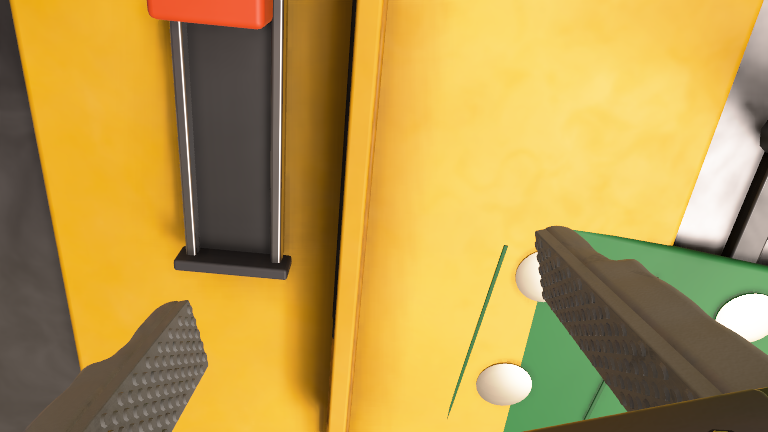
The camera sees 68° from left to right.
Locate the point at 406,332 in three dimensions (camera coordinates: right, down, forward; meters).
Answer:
(0.016, 0.085, 0.420)

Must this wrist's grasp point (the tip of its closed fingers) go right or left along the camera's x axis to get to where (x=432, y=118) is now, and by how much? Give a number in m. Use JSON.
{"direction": "right", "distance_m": 0.035}

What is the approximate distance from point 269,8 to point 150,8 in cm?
5.4

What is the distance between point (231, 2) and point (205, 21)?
16mm

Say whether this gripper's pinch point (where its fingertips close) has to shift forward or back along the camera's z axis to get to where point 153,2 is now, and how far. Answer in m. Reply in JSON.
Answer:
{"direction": "forward", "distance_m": 0.080}

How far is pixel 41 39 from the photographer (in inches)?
13.02

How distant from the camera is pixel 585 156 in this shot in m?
0.355

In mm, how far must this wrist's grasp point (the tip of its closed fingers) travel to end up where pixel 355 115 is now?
126

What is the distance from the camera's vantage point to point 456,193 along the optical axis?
36.9 centimetres

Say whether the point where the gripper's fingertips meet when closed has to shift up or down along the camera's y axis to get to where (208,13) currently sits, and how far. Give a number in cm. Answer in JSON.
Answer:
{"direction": "up", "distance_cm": 12.0}

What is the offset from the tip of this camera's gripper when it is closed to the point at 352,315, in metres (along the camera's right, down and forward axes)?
(-0.013, 0.032, 0.156)

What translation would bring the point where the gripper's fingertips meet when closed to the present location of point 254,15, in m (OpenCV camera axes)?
(-0.055, -0.119, 0.082)

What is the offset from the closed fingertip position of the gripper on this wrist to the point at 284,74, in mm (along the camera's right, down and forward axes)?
(-50, -105, 134)

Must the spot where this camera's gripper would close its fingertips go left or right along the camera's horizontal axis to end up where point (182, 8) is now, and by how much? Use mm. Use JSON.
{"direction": "left", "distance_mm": 88}

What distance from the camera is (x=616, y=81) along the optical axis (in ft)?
1.096

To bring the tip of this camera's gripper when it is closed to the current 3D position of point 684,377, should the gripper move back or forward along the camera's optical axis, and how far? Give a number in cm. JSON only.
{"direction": "back", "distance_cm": 9.0}

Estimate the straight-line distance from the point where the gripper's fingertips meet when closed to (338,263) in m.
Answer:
0.170

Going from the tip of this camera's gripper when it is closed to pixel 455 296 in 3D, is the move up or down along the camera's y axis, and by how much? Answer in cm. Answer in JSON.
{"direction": "down", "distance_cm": 3.0}

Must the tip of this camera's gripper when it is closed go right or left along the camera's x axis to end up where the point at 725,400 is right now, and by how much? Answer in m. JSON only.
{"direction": "right", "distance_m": 0.047}
